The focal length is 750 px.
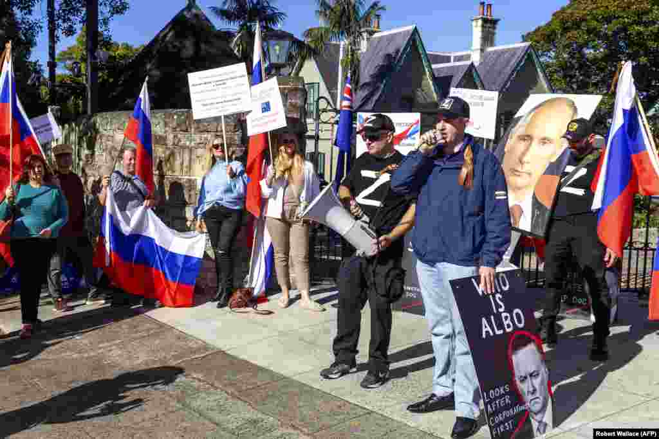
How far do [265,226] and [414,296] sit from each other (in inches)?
73.5

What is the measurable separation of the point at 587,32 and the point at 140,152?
31.3 meters

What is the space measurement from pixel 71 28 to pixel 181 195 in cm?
882

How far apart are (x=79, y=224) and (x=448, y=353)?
521 centimetres

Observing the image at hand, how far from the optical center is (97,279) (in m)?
8.70

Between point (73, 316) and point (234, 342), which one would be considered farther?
point (73, 316)

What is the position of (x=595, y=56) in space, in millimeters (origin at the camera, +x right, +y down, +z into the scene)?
(12499, -7647, 35188)

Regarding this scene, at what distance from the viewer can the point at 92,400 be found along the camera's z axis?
18.0 feet

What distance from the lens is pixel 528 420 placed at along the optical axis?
439 centimetres

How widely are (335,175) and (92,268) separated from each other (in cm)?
300

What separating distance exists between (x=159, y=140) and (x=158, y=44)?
5.34 m

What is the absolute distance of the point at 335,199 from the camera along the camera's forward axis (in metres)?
5.45

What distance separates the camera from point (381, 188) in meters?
5.45

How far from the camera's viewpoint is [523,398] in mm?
4367

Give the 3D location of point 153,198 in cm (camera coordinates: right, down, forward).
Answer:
(-202, -24, 859)

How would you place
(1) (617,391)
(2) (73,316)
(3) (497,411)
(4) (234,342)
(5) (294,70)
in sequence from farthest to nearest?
(5) (294,70) > (2) (73,316) > (4) (234,342) > (1) (617,391) > (3) (497,411)

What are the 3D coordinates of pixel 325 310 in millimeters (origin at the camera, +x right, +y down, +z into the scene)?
(-38, 962, 7945)

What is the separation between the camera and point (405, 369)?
589 cm

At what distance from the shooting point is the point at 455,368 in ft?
16.1

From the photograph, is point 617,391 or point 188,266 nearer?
point 617,391

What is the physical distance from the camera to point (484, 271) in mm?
4367

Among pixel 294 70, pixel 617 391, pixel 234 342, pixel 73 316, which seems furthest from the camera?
pixel 294 70
